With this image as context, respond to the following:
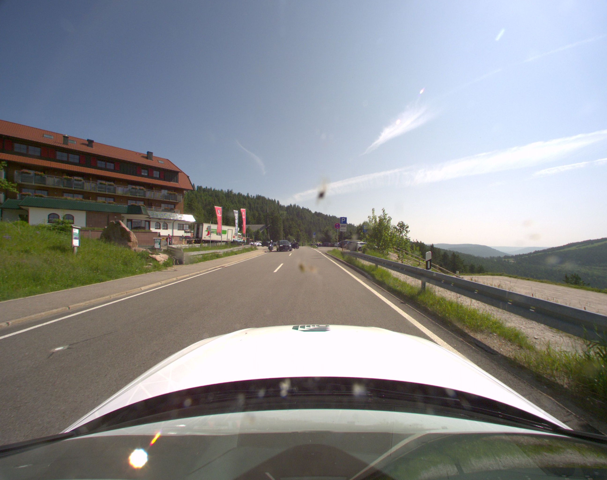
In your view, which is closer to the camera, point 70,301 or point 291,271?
point 70,301

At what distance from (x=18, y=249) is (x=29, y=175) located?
34.0 m

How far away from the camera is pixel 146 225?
39505 millimetres

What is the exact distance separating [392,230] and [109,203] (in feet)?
138

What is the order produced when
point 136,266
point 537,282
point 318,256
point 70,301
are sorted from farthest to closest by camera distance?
1. point 537,282
2. point 318,256
3. point 136,266
4. point 70,301

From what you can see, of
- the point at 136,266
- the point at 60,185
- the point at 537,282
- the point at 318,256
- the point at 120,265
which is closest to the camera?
the point at 120,265

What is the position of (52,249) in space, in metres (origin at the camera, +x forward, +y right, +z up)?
(10.22, -11.48, -0.48)

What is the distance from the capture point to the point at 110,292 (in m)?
6.72

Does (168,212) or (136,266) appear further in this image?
(168,212)

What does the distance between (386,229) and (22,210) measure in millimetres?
45583

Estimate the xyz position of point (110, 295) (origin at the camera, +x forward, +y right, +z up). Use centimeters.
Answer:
(644, -558, -158)

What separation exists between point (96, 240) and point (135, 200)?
31359 millimetres

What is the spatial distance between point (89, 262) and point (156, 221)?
36692mm

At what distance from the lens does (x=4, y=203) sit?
28.9 meters

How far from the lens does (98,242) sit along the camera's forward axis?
1361 centimetres

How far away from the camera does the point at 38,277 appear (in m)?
7.12

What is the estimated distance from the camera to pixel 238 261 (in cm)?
1795

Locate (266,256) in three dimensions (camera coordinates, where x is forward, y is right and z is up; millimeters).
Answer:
(22373, -4038, -1772)

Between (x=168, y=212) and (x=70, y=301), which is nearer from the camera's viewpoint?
(x=70, y=301)

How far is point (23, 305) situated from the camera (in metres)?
5.36

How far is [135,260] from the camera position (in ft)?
36.0

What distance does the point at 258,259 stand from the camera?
62.7ft

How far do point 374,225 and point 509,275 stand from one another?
64.7 m
